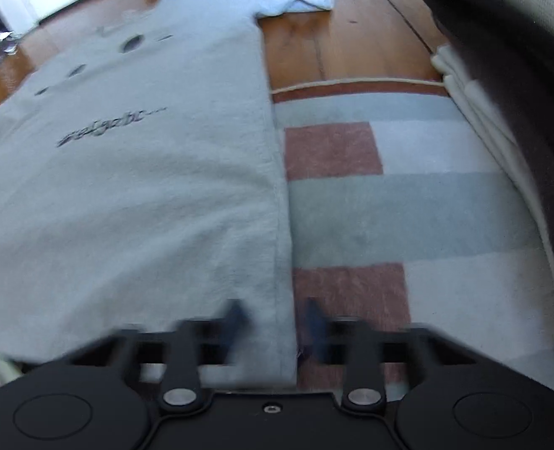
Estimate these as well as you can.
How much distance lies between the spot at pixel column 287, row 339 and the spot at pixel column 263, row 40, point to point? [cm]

35.6

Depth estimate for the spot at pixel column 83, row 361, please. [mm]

69

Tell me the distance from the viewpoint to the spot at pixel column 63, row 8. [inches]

38.5

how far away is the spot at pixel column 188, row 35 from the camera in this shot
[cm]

38.5

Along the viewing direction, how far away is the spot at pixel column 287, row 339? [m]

0.140

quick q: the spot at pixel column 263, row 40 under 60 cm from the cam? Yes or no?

yes

